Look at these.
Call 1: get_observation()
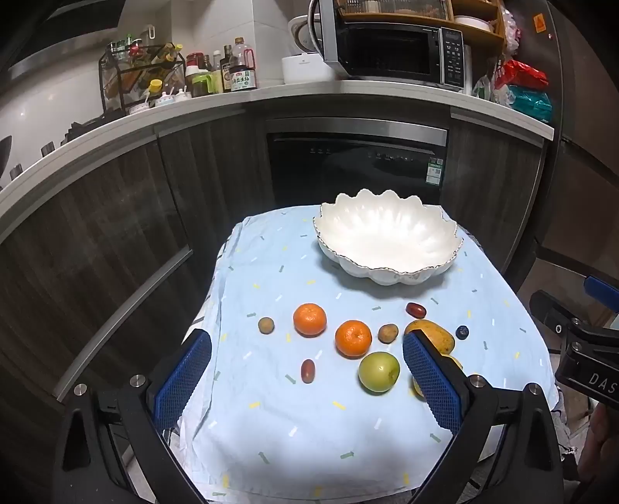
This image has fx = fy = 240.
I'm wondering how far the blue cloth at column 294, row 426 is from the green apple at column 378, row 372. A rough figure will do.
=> 112 millimetres
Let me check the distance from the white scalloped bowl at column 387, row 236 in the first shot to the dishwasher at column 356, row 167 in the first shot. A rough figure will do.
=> 314 millimetres
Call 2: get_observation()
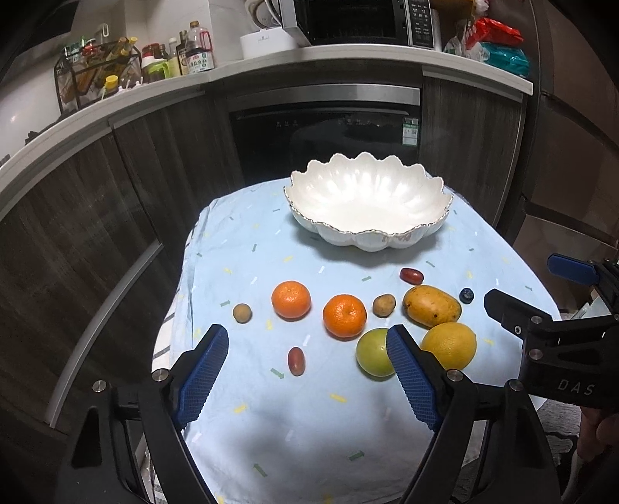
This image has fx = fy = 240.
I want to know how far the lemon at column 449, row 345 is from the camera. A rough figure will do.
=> 181 millimetres
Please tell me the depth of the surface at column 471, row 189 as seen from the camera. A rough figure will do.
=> 577 millimetres
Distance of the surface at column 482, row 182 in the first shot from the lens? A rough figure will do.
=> 526 millimetres
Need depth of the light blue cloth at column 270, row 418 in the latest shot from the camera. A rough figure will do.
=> 194 millimetres
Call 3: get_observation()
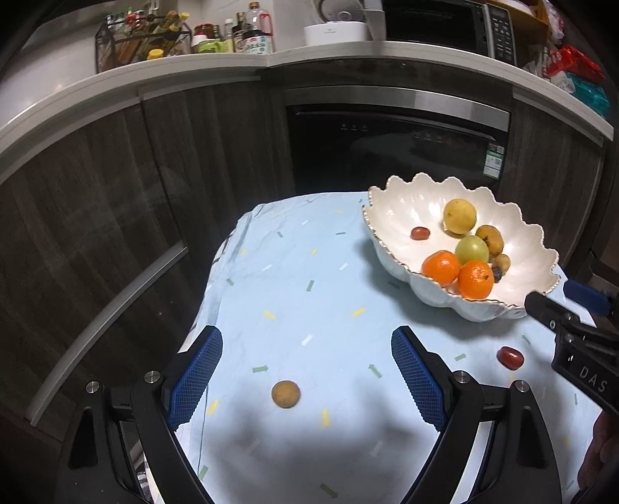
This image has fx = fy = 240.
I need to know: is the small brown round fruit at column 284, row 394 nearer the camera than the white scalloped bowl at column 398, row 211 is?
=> yes
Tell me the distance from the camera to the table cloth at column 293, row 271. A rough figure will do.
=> 289 millimetres
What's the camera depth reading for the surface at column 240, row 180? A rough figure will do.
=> 573 millimetres
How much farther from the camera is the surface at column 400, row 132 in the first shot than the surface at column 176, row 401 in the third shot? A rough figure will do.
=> 493 millimetres
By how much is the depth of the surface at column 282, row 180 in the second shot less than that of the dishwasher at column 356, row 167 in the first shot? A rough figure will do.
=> 132 millimetres
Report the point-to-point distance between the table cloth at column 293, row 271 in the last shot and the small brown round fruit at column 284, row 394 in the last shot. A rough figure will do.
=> 155 millimetres
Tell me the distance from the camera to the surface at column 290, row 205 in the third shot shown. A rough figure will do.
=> 419 millimetres
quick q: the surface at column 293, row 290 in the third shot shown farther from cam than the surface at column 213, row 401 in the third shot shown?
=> yes
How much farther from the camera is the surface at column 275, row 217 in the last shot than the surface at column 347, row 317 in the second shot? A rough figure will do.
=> 149 millimetres
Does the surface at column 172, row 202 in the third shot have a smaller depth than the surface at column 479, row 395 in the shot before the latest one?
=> no
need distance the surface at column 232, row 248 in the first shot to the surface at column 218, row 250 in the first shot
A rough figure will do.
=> 293 millimetres
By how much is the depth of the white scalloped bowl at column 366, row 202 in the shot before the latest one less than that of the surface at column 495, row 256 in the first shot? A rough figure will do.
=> 191 millimetres
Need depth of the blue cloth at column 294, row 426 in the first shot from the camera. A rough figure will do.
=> 221 millimetres
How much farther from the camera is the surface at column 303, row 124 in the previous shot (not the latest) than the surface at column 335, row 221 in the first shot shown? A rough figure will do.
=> 130 millimetres
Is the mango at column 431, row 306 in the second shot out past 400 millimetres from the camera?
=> no
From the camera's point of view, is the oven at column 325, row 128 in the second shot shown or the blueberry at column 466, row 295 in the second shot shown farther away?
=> the oven
